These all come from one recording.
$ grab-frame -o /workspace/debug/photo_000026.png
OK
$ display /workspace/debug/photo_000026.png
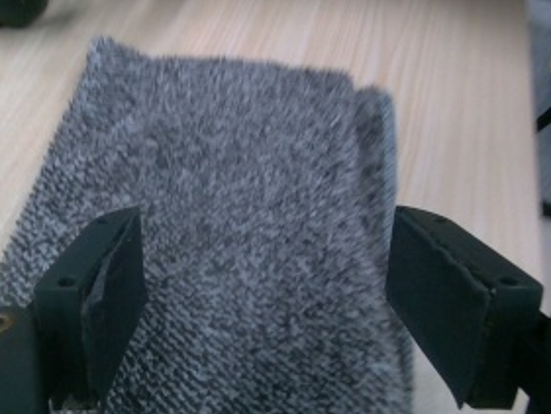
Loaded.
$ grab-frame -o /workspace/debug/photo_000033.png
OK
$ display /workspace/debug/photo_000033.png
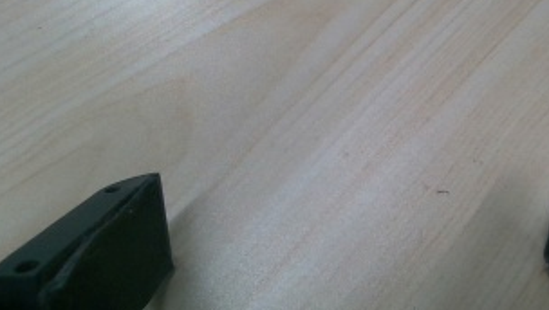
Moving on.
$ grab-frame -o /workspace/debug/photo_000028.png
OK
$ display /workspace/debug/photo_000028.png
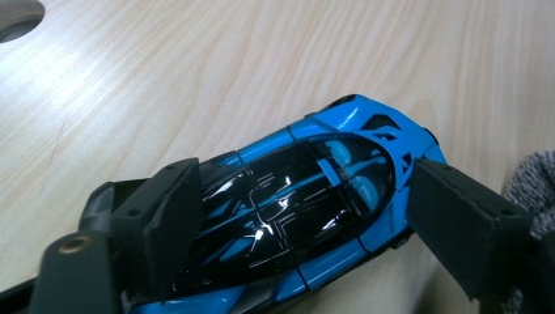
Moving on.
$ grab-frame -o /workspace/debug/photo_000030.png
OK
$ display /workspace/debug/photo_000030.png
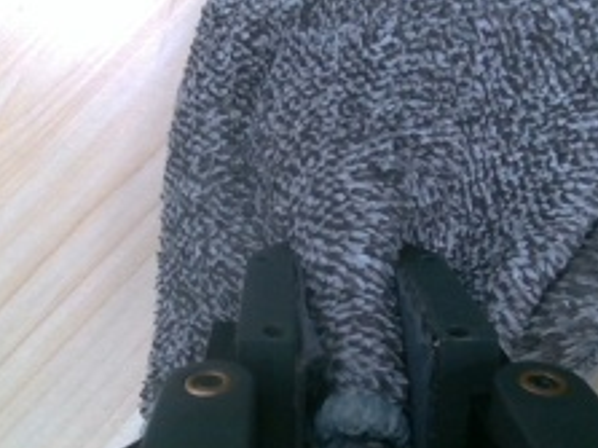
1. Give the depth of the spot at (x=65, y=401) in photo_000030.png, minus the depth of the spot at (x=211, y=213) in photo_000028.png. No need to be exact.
7 cm
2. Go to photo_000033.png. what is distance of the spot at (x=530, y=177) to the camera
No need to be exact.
approximately 10 cm
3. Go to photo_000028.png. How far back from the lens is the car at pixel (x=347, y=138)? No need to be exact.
approximately 12 cm
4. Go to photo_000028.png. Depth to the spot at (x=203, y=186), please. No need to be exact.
approximately 9 cm
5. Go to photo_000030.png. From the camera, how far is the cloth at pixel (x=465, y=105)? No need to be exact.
approximately 10 cm
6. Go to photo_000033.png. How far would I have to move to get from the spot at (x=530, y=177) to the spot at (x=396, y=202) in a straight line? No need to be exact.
approximately 4 cm
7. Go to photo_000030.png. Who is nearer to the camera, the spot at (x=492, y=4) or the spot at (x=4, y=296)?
the spot at (x=492, y=4)
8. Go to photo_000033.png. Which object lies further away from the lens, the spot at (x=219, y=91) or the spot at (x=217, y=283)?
the spot at (x=219, y=91)
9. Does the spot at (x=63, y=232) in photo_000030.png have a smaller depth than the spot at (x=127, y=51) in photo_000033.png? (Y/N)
N
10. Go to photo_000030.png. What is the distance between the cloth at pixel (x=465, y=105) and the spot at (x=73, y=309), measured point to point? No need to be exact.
approximately 12 cm
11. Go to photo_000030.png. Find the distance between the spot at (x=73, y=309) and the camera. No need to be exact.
approximately 17 cm
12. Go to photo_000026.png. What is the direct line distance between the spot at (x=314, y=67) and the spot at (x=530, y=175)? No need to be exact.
approximately 10 cm
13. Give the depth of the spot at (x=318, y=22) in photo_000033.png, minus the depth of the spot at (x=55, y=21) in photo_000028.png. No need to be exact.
-6 cm
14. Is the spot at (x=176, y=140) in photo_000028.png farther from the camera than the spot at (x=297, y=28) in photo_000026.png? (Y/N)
N
